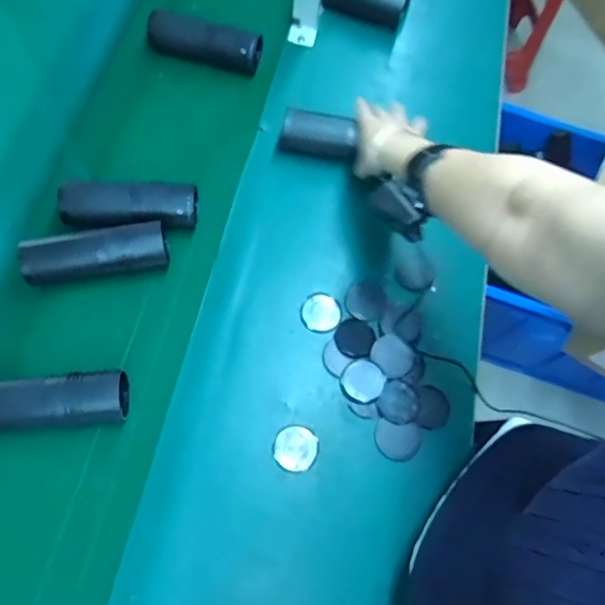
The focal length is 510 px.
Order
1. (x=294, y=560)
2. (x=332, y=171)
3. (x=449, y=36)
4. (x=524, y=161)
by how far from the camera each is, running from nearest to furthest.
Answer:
1. (x=524, y=161)
2. (x=294, y=560)
3. (x=332, y=171)
4. (x=449, y=36)

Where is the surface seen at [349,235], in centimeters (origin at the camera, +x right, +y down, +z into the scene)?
(6.3, -9.1, 69.1)

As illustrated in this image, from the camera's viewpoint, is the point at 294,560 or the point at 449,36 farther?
the point at 449,36

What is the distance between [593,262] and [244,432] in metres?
0.395

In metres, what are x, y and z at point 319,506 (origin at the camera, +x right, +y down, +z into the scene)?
(0.019, 0.227, 0.569)

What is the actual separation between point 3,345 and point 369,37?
2.330ft

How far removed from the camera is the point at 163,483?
54.6 centimetres

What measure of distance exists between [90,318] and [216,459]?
24.4 cm

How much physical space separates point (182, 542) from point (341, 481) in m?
0.181

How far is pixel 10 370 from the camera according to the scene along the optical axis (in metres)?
0.606

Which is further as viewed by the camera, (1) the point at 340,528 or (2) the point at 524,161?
(1) the point at 340,528

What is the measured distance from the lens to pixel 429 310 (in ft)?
2.129

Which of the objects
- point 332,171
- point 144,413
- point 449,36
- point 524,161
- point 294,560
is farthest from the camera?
point 449,36

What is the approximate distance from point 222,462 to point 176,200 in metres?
0.317

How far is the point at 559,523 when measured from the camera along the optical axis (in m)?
0.235

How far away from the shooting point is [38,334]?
2.093ft

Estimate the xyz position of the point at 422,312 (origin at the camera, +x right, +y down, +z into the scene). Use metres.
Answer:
(0.152, 0.012, 0.649)

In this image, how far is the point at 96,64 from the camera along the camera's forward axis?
830 mm

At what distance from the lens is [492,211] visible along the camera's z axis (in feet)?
1.378

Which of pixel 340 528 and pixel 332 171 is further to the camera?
pixel 332 171

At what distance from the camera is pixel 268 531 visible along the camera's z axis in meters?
0.558

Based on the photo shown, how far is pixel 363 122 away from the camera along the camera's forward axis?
2.213 feet

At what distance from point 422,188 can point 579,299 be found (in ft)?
0.698
